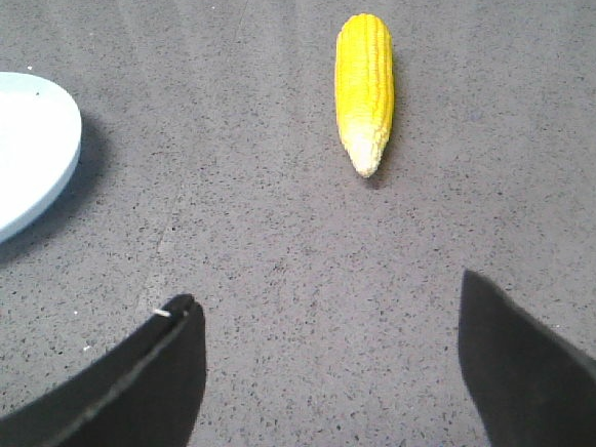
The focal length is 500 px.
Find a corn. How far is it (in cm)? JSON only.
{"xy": [363, 56], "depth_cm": 41.1}
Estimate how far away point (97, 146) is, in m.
0.412
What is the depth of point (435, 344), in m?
0.288
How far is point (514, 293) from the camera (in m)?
0.309
